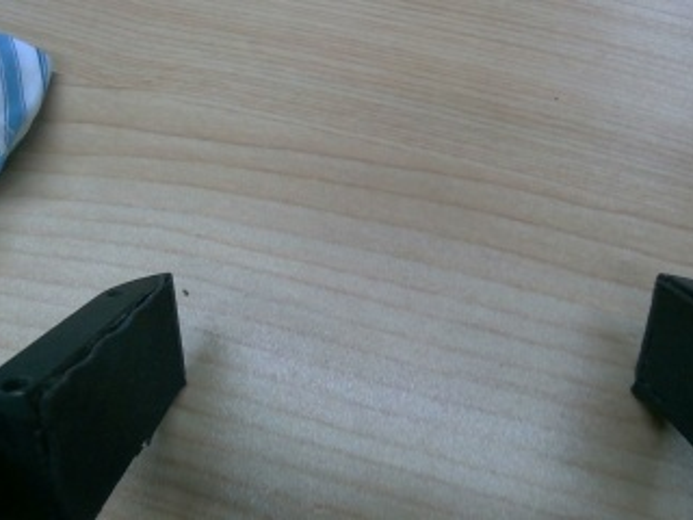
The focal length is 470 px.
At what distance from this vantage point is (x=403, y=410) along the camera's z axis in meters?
0.091

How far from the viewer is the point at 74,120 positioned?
0.423ft

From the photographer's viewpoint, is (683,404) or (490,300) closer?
(683,404)

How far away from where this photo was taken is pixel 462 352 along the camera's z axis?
0.312 ft

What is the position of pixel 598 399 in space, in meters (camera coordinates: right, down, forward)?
(0.049, 0.027, 0.089)

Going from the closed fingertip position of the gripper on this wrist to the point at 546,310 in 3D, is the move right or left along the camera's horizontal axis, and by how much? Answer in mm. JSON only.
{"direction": "right", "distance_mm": 29}

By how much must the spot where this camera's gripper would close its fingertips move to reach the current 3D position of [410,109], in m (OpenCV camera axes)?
(0.003, -0.047, 0.013)

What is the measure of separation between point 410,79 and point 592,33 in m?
0.058

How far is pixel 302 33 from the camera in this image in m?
0.141

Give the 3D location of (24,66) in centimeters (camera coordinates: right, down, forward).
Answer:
(-8.4, -5.1, 12.7)

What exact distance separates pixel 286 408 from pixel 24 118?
0.098 m

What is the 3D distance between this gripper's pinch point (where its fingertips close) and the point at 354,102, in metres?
0.053

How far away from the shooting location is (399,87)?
12.9cm

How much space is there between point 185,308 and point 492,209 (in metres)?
0.073

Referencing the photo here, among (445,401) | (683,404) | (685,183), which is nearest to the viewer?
(683,404)

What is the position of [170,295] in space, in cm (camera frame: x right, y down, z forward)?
(-3.0, 0.6, 8.1)

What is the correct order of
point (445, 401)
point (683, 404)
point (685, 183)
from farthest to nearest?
point (685, 183) → point (445, 401) → point (683, 404)

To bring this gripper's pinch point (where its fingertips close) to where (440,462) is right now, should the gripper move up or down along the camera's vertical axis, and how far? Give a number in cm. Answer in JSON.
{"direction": "down", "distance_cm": 3.1}

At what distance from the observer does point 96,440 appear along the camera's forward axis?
0.209ft

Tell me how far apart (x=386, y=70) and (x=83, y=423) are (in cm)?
11.2

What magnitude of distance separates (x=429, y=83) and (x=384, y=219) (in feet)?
0.151

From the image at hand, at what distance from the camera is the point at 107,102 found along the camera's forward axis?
0.430 feet

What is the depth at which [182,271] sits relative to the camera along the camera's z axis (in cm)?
10.7

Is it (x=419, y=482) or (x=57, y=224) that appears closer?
(x=419, y=482)

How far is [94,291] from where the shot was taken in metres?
0.105

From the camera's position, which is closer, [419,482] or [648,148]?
[419,482]
